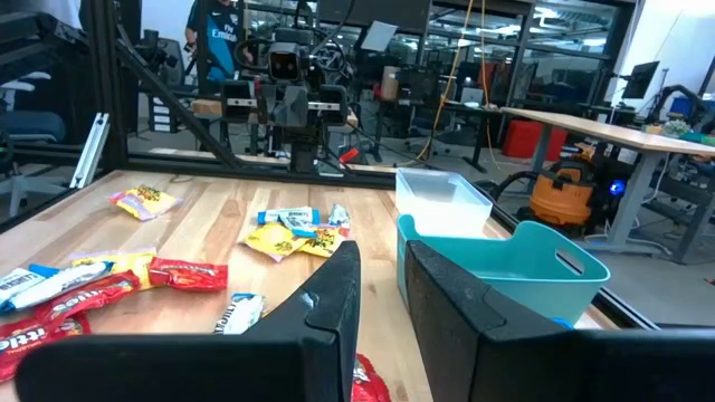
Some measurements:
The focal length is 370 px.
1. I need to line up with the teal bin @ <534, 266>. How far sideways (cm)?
21.6 right
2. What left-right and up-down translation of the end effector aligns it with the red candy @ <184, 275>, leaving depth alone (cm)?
18.7 left / 14.8 down
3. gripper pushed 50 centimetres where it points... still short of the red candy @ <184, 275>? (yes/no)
no
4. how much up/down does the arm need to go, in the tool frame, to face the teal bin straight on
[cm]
18.5 down
